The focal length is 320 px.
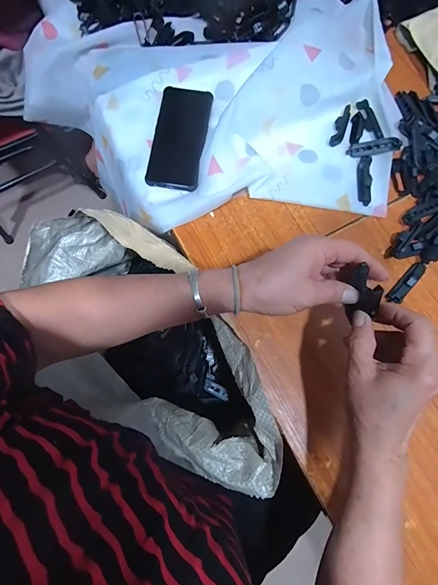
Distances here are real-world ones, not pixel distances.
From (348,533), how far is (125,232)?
389 mm

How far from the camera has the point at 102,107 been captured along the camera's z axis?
49.7 cm

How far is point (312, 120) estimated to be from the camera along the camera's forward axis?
474 mm

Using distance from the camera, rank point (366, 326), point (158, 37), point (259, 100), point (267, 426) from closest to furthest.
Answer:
point (366, 326)
point (267, 426)
point (259, 100)
point (158, 37)

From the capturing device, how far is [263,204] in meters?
0.46

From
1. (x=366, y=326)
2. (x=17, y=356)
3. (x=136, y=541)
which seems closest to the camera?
(x=136, y=541)

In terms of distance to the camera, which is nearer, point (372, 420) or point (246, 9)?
point (372, 420)

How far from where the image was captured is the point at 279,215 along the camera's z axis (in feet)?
1.48

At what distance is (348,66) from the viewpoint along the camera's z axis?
47.0 centimetres

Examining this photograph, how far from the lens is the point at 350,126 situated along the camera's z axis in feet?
1.59

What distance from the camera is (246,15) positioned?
540 mm

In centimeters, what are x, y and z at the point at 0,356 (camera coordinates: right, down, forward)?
(-16.9, 4.9, 24.6)

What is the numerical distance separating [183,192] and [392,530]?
1.425 feet

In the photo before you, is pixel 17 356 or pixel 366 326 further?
pixel 366 326

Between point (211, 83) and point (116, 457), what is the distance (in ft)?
1.66

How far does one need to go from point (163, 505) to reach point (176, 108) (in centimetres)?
50.0

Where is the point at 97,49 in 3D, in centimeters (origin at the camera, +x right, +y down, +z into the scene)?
(-19.5, -39.1, 51.1)

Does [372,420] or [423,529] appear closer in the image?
[372,420]

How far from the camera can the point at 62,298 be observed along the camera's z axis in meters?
0.30

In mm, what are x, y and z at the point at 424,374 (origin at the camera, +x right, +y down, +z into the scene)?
(163, 65, 252)

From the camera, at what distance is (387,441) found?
10.34 inches

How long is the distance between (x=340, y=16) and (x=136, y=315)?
55.1cm

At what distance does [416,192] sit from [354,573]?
1.484 feet
